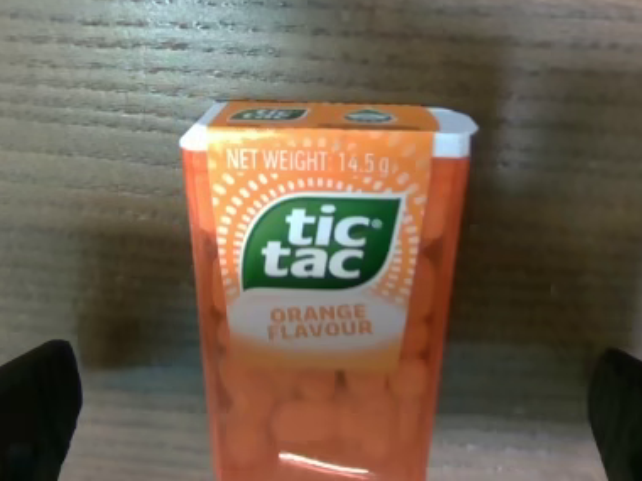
Query: How far above or below the gripper's pointing line does the orange mint box at column 331, row 287 sit in the in-hand camera (mm)?
Result: up 27 mm
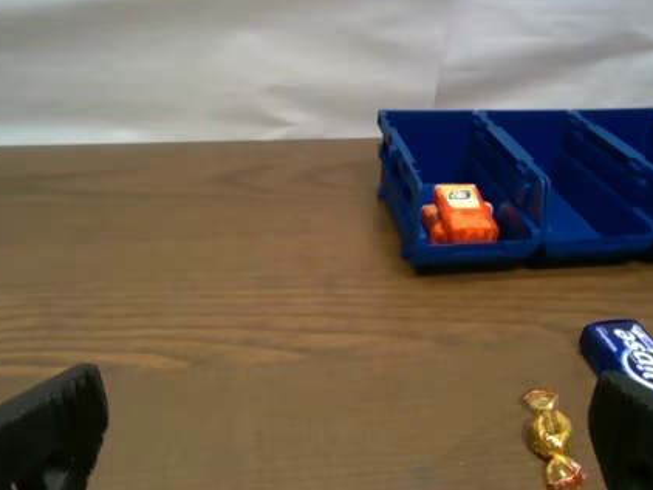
Query: How far above or below the gripper's pointing line does the gold candy at column 550, row 433 sit in the in-hand camera (mm)?
Result: down 150 mm
